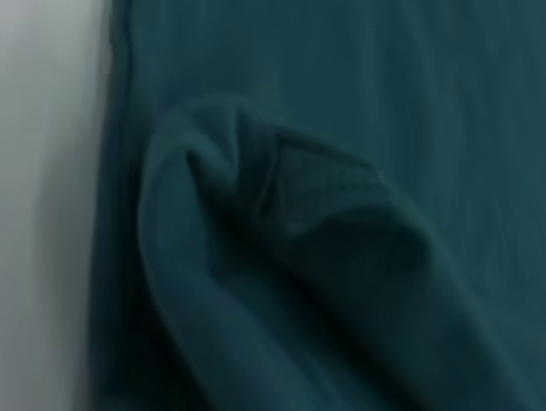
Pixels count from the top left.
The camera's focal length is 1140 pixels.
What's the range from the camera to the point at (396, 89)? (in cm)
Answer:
39.5 cm
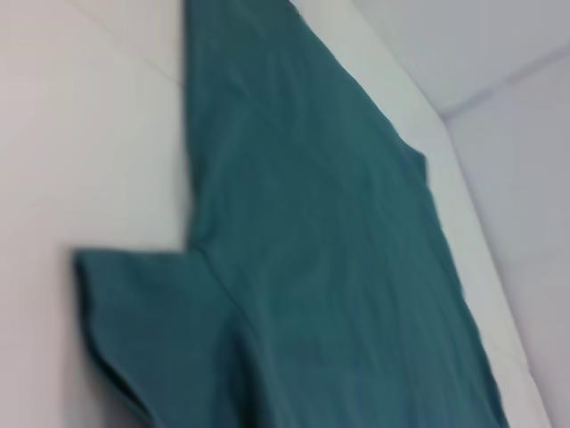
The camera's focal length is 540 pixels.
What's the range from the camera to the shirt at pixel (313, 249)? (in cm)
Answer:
43.7 cm
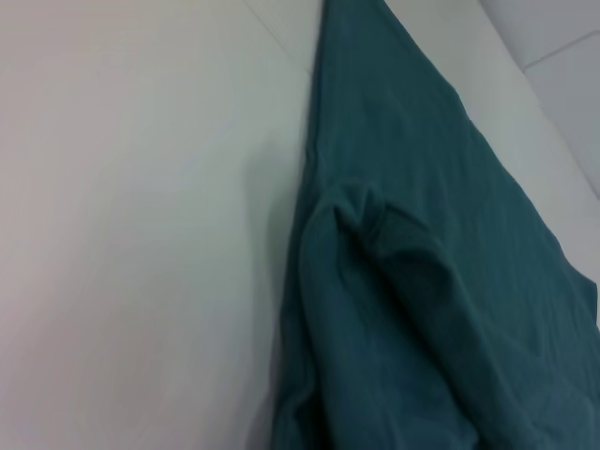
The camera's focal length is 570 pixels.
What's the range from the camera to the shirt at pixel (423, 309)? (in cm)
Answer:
28.9 cm
